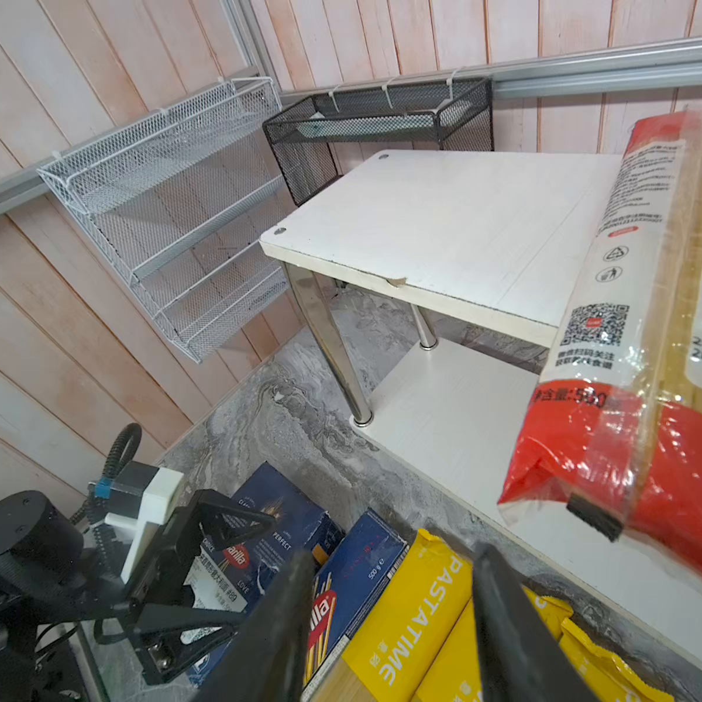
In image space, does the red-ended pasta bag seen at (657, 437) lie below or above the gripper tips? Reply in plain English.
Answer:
In the picture, the red-ended pasta bag seen at (657, 437) is above the gripper tips.
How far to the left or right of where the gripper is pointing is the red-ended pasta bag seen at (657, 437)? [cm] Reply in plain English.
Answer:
The lateral move that lines the hand up with the red-ended pasta bag seen at (657, 437) is 8.8 centimetres right.
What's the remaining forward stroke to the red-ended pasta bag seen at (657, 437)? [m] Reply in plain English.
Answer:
The red-ended pasta bag seen at (657, 437) lies ahead of the gripper tips, along the gripper axis, by 0.043 metres.
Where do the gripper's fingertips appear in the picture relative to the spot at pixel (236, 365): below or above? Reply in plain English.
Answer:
In the picture, the gripper's fingertips are below the spot at pixel (236, 365).
